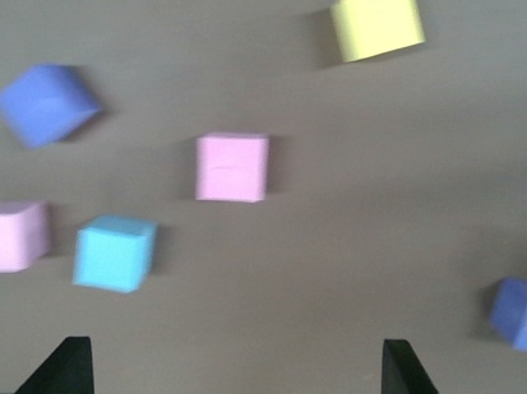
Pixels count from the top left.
1. Viewed upside down, would the yellow block at x=375, y=21 look lower in the photo than the pink block at x=231, y=158?
Yes
2. If my eyes are on the pink block at x=231, y=158 and I'm where the camera is, should I glance right or left to spot the yellow block at x=375, y=21?
Right
3. If the yellow block at x=375, y=21 and the pink block at x=231, y=158 swapped places, on which side of the pink block at x=231, y=158 would the yellow block at x=375, y=21 then be in the image, right or left?
Left
4. Moving your eyes upward from the bottom of the picture, which do you hit first: the pink block at x=231, y=158 or the yellow block at x=375, y=21?
The pink block
